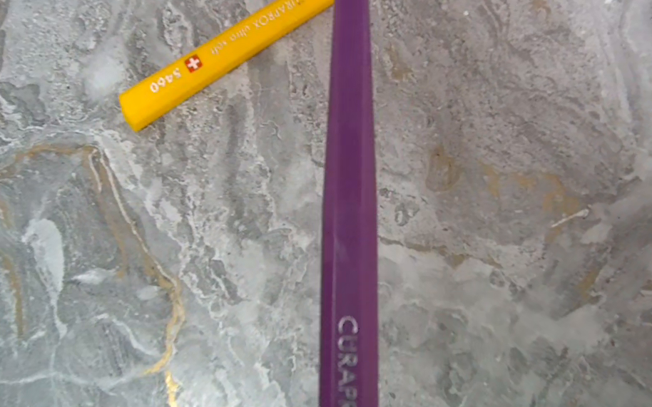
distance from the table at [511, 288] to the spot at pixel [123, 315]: 143 mm.
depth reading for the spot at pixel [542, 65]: 182 mm.
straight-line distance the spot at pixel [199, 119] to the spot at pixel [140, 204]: 38 mm.
